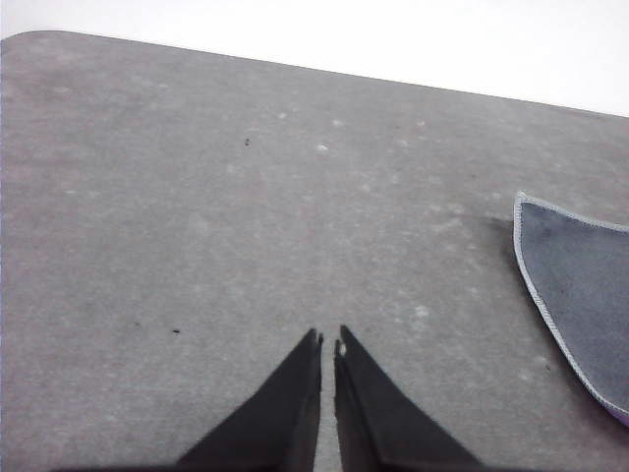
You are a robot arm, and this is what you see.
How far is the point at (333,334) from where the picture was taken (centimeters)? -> ~26.7 cm.
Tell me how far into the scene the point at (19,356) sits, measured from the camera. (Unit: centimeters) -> ~22.4 cm.
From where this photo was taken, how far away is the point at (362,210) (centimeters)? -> ~38.7 cm.
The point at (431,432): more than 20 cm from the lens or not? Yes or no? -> No.
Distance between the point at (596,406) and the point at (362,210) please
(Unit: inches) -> ~8.5 in.
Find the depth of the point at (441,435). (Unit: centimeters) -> ~7.7 cm.
